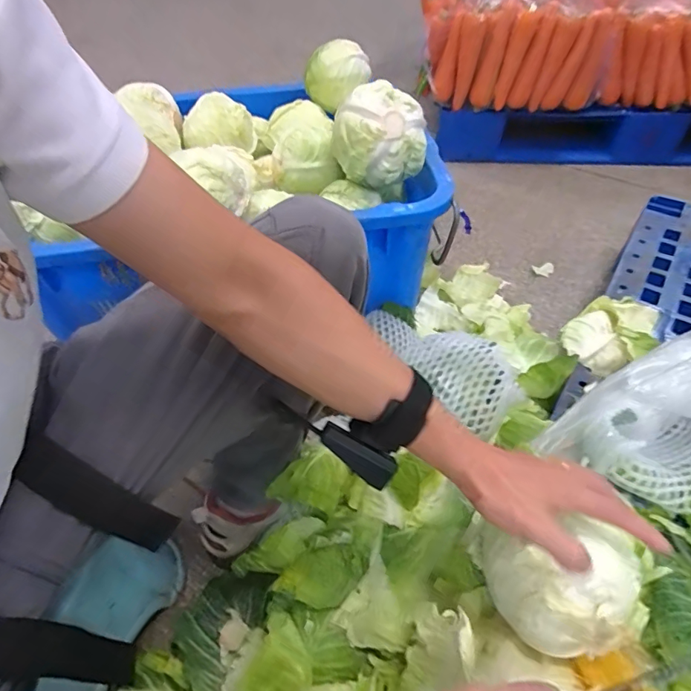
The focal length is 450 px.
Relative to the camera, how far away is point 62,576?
1.061 feet

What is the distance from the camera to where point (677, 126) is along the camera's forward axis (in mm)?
1251

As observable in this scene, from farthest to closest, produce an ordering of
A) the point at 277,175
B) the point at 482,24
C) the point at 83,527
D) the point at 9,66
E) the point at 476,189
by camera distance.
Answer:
1. the point at 476,189
2. the point at 482,24
3. the point at 277,175
4. the point at 83,527
5. the point at 9,66

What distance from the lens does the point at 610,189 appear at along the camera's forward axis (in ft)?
4.123

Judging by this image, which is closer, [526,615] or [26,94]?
[26,94]

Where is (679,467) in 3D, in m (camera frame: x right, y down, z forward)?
(0.405, 0.148, 0.551)

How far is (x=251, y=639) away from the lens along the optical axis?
0.550 meters

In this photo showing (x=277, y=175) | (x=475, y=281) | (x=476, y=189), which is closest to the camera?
(x=277, y=175)

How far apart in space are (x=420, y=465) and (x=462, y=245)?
0.725 m

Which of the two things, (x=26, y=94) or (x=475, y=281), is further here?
(x=475, y=281)

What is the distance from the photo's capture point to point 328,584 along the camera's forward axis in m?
0.512

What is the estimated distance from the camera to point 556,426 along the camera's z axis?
52.2 cm

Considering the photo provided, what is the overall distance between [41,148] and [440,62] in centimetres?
128.8

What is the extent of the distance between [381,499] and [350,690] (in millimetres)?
191

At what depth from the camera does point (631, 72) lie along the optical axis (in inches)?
48.39

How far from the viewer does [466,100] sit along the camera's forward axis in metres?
1.288

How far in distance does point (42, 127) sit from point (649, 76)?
4.989 ft

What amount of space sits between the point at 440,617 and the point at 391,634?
0.462ft

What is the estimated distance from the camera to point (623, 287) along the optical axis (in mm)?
799

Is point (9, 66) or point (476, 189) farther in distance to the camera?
point (476, 189)

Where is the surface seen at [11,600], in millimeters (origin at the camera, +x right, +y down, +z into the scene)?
(-220, 168, 300)

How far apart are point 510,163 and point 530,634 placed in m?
1.274

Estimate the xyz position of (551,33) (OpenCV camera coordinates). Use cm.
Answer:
(50.9, -77.1, 112.3)
